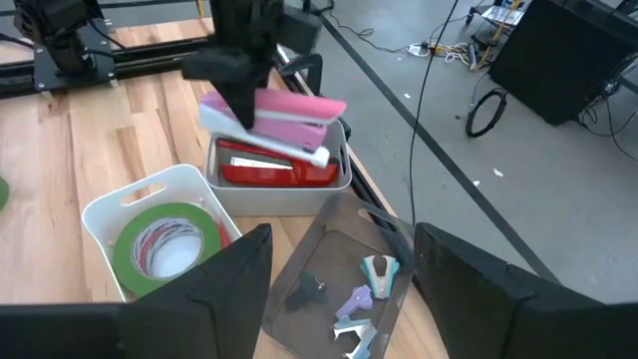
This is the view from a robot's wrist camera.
Q: Along the direction of approach, how far does the red stapler at pixel (251, 173) lie ahead of the tips? Roughly is fine.
A: 36 cm
Q: Determine the axial distance between the fingertips and the dark tray at pixel (344, 238). Roughly is fine.
A: 32 cm
Q: how much distance between gripper fingers and the pink stapler at pixel (293, 115)
Roughly is fine.
A: 28 cm
Q: camera view, up or down, to get the fingers pointed at the dark tray at pixel (344, 238)
A: down
Q: For the red stapler at pixel (251, 173), what's the left/right correction for the gripper? Roughly is fine.
A: left by 11 cm
